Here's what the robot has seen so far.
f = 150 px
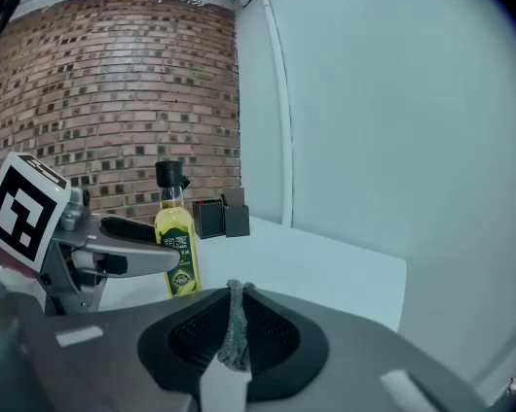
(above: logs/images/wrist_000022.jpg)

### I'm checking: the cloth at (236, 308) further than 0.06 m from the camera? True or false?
true

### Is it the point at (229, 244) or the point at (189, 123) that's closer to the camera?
It's the point at (229, 244).

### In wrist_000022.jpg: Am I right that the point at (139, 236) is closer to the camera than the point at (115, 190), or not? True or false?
true

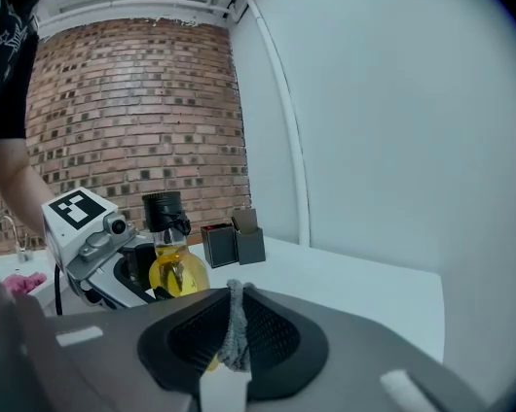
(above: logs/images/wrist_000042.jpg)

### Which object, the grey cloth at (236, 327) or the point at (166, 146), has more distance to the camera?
The farther one is the point at (166, 146).

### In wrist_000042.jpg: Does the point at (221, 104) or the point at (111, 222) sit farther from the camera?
That's the point at (221, 104).

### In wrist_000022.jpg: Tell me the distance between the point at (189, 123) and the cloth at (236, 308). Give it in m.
About 0.853 m.

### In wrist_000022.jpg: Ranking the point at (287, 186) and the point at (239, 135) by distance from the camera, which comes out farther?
That would be the point at (239, 135).

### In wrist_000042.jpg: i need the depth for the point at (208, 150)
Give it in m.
About 0.742 m.

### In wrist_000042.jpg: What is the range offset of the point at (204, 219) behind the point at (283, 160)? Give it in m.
Close to 0.119 m.

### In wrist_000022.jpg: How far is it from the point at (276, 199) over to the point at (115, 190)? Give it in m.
About 0.763 m apart.

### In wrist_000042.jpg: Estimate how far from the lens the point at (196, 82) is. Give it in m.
0.691 m.

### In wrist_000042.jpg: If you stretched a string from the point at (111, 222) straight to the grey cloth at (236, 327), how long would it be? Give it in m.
Looks like 0.166 m.

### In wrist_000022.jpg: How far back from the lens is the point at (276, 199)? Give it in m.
Looks like 0.662 m.

